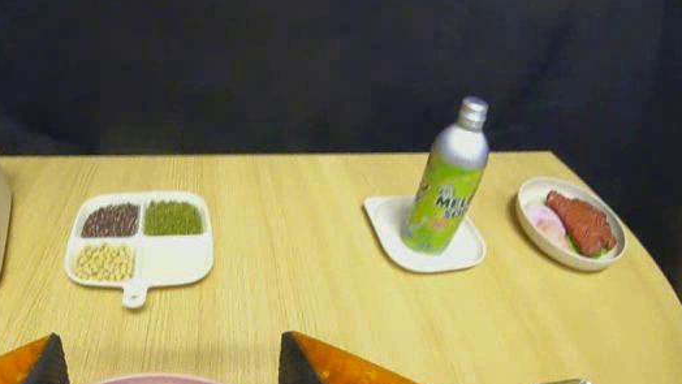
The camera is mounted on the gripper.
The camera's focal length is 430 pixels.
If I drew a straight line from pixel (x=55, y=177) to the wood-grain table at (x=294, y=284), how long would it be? 41.1 centimeters.
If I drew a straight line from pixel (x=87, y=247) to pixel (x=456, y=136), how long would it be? 41.7 centimeters.
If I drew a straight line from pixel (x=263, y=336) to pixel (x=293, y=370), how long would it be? 25.7 centimeters.
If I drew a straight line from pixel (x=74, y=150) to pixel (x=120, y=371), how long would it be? 56.6 centimeters.
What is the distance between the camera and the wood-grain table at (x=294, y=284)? 44.2 centimeters.
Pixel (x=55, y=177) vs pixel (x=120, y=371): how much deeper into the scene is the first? 23.1 centimeters.
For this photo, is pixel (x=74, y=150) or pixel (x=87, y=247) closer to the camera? Pixel (x=87, y=247).
